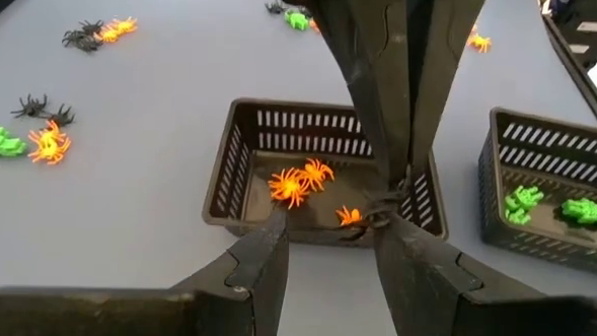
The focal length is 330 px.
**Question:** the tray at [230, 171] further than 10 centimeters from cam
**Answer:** Yes

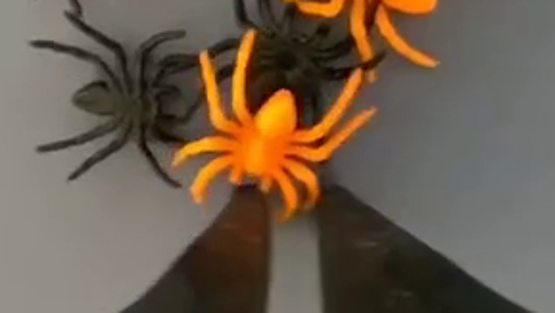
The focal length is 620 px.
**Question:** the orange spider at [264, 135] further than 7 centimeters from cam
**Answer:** Yes

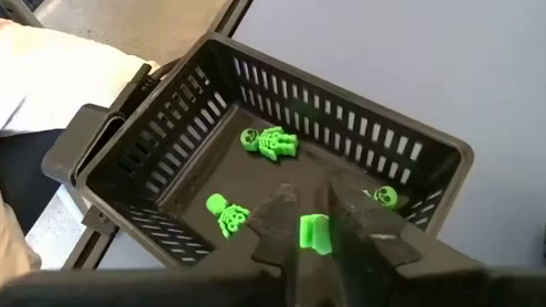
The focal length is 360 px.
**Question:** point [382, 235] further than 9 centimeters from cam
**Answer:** No

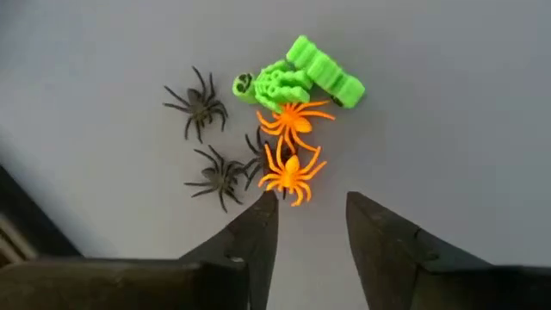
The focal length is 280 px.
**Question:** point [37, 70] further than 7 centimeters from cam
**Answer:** Yes

